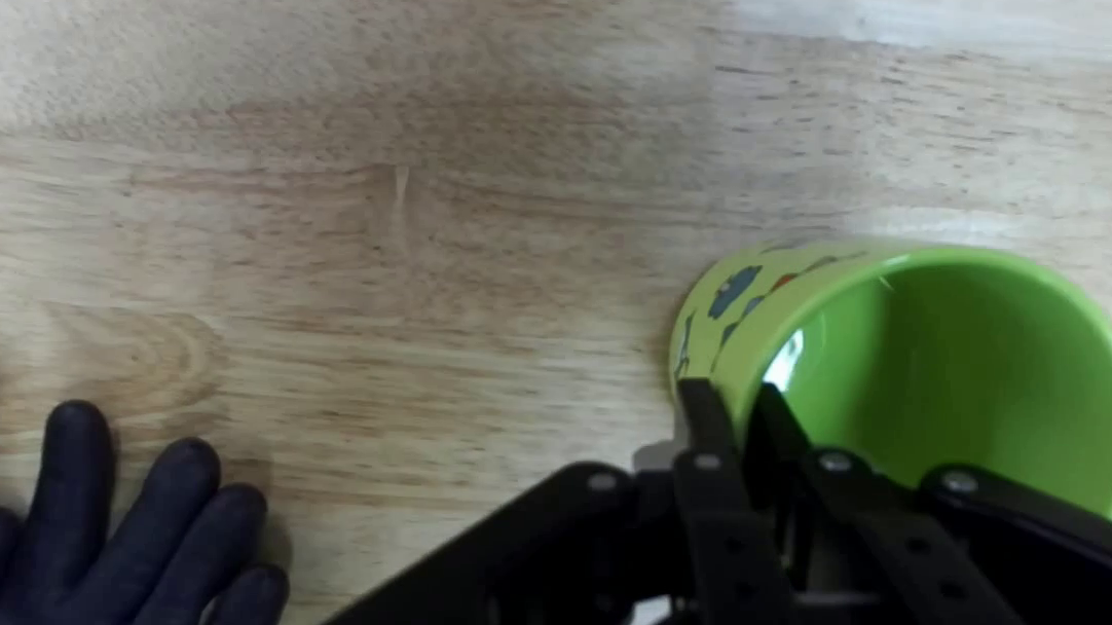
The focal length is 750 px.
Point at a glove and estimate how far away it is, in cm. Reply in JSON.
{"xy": [96, 618], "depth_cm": 23.2}
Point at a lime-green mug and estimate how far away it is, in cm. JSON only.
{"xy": [941, 356], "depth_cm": 21.8}
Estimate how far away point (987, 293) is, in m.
0.182
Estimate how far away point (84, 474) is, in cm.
22.9
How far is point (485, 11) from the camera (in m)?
0.238
